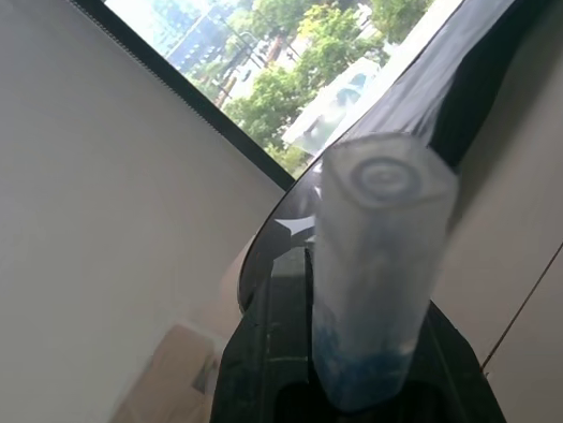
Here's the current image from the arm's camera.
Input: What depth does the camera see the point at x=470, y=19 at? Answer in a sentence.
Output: The distance between the lens and the point at x=470, y=19 is 334 mm.
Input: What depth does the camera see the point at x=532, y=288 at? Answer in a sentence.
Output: The distance between the lens and the point at x=532, y=288 is 208 mm.
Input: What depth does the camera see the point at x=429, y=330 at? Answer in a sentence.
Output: The distance between the lens and the point at x=429, y=330 is 67 mm.
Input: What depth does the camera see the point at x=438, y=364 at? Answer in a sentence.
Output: The distance between the lens and the point at x=438, y=364 is 62 mm.
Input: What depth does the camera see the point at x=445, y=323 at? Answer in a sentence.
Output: The distance between the lens and the point at x=445, y=323 is 69 mm.
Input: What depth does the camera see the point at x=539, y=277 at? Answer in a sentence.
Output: The distance between the lens and the point at x=539, y=277 is 209 mm.
